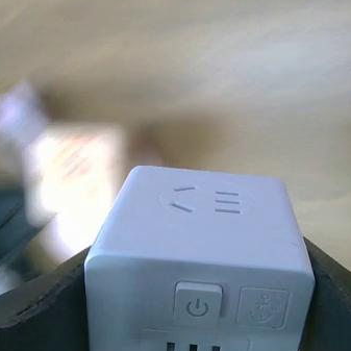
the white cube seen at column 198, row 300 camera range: 4 in
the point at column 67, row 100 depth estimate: 16 in
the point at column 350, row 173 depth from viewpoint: 10 in
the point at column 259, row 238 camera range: 4 in
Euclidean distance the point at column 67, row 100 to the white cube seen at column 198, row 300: 13 in
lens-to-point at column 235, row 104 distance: 12 in
